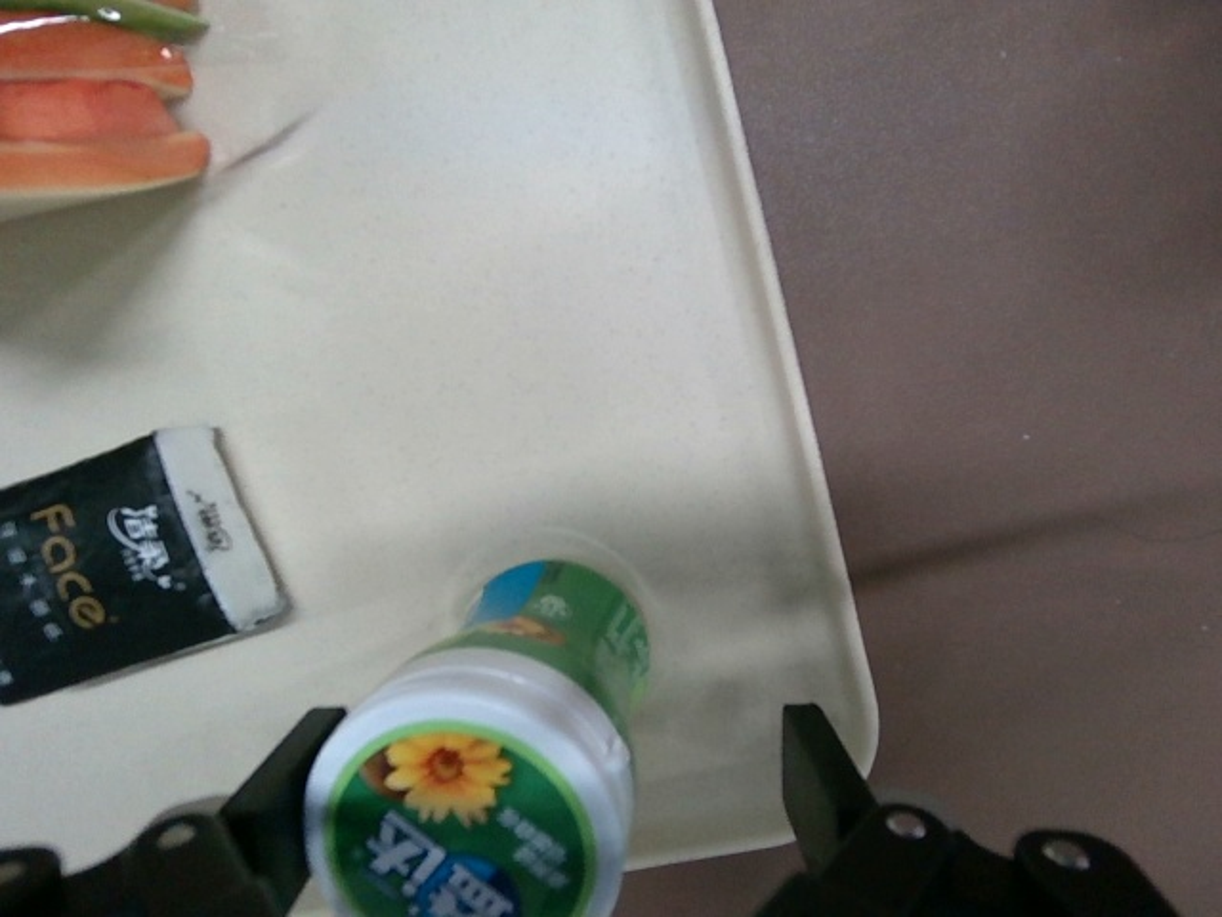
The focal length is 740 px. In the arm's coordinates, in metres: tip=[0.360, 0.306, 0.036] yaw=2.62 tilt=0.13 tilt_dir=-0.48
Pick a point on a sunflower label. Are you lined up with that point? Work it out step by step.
Sunflower label: at (480, 791)
Where the gripper would land: (573, 712)
Gap right in the image ≈ -0.006 m
Gap up in the image ≈ 0.007 m, ignoring height (the point only appears below the landing spot because of the viewpoint)
Image right, in the arm's axes = (cos(yaw), sin(yaw)) = (cos(2.62), sin(2.62)) = (-0.867, 0.498)
Image up, in the arm's axes = (-sin(yaw), cos(yaw)) = (-0.498, -0.867)
Move = gap right × image right + gap up × image up = -0.006 × (-0.867, 0.498) + 0.007 × (-0.498, -0.867) = (0.002, -0.009) m
New position = tip + move = (0.360, 0.306) + (0.002, -0.009) = (0.362, 0.297) m
Length of the move = √(0.002² + (-0.009)²) = 0.009 m
Lined up (within 0.02 m)? 0.009 < 0.02, so yes
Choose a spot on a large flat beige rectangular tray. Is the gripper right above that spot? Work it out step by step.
Large flat beige rectangular tray: at (480, 287)
Where the gripper would land: (573, 712)
Gap right in the image ≈ -0.030 m
Gap up in the image ≈ 0.092 m
Image right, in the arm's axes = (cos(yaw), sin(yaw)) = (cos(2.62), sin(2.62)) = (-0.867, 0.498)
Image up, in the arm's axes = (-sin(yaw), cos(yaw)) = (-0.498, -0.867)
Move = gap right × image right + gap up × image up = -0.030 × (-0.867, 0.498) + 0.092 × (-0.498, -0.867) = (-0.020, -0.095) m
New position = tip + move = (0.360, 0.306) + (-0.020, -0.095) = (0.340, 0.211) m
Length of the move = √((-0.020)² + (-0.095)²) = 0.097 m
Lined up (within 0.02 m)? 0.097 ≥ 0.02, so no
